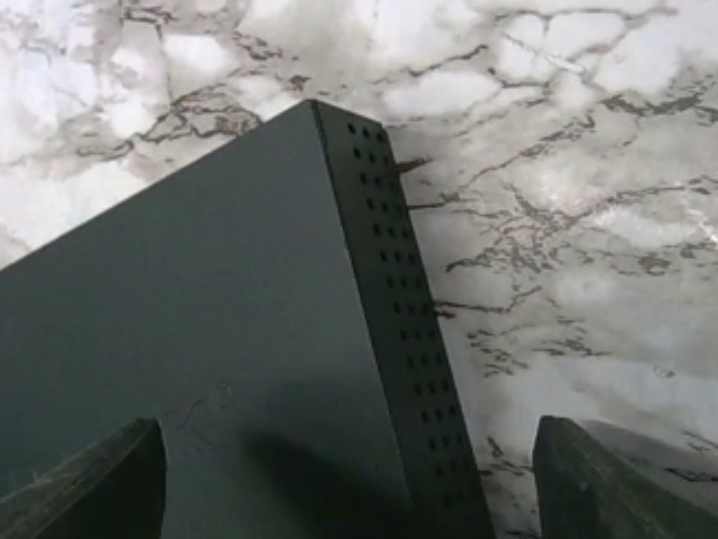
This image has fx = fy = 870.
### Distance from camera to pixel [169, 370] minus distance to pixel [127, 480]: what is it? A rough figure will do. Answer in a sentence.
With pixel [127, 480] set to zero depth, pixel [169, 370] sits at 4 centimetres.

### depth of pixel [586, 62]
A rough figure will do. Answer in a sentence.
From the viewpoint of this photo, pixel [586, 62] is 15 centimetres away.

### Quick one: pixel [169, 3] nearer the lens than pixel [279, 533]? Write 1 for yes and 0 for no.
0

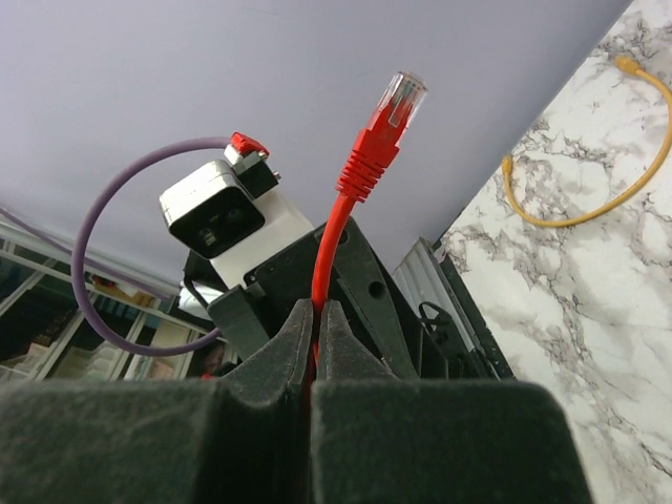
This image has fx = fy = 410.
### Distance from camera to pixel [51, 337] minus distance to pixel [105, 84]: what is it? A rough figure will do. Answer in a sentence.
With pixel [105, 84] set to zero depth, pixel [51, 337] sits at 180 centimetres.

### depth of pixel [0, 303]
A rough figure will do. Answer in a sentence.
From the viewpoint of this photo, pixel [0, 303] is 234 centimetres away.

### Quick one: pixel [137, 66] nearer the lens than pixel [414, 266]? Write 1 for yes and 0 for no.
1

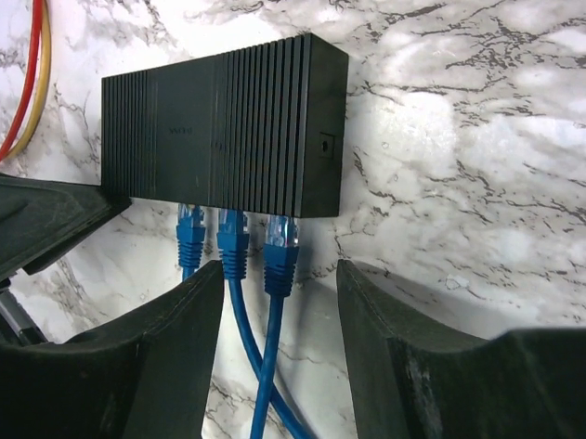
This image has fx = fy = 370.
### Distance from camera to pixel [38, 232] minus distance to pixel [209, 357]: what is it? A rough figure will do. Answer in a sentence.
With pixel [209, 357] set to zero depth, pixel [38, 232] sits at 6 centimetres.

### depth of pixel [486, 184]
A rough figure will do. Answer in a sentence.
From the viewpoint of this photo, pixel [486, 184] is 12 centimetres away.

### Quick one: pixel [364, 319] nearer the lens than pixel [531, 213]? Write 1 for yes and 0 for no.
1

